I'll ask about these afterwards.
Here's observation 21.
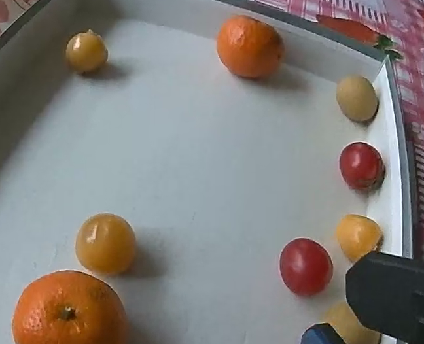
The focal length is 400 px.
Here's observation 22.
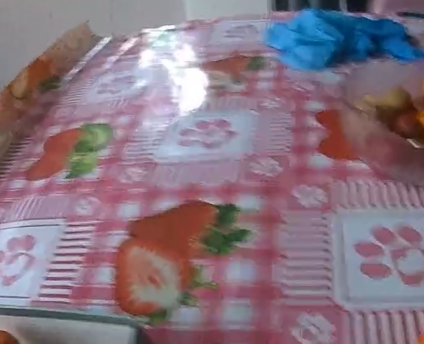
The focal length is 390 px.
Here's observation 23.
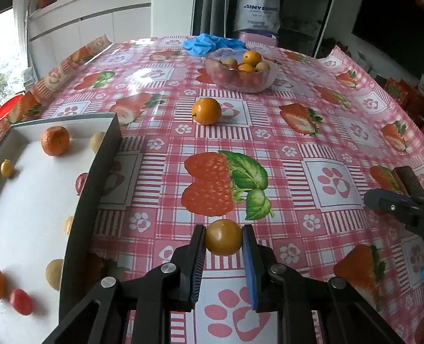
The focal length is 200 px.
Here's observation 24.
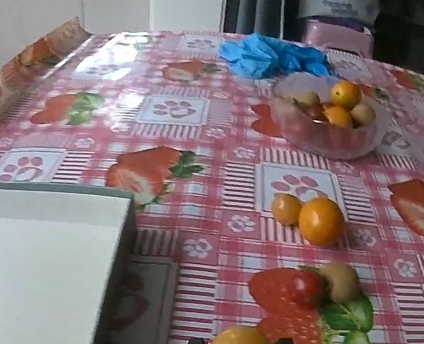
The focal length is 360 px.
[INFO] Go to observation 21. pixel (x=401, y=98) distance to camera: 11 inches
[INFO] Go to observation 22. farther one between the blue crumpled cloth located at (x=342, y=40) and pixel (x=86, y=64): Pixel (x=86, y=64)
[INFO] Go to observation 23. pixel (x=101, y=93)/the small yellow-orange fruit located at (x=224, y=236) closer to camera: The small yellow-orange fruit located at (x=224, y=236)
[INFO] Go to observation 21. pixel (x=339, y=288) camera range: 7 inches
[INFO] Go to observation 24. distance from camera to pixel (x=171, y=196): 11 inches
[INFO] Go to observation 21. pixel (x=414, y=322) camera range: 3 inches
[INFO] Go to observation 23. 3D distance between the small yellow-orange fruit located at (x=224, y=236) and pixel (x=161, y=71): 14 inches
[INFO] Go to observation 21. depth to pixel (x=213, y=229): 7 inches
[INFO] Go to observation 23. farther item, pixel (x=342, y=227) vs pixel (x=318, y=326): Pixel (x=342, y=227)
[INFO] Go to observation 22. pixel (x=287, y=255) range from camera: 8 inches
